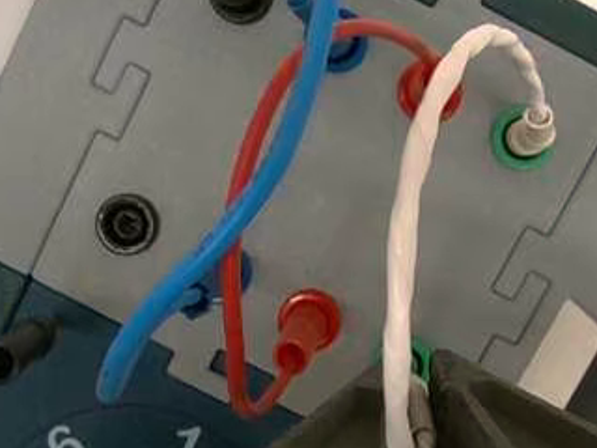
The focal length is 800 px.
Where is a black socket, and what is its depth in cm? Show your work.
Pixel: (127, 215)
Edge pixels: (127, 193), (127, 254)
Apparent size = 254 - 193 = 61 px
True size ≈ 1.4 cm
Distance from the camera = focal length * true size / apparent size = 800 * 1.4 / 61 = 18.4 cm
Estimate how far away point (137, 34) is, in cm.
17.2
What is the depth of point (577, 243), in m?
0.175
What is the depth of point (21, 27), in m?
0.173
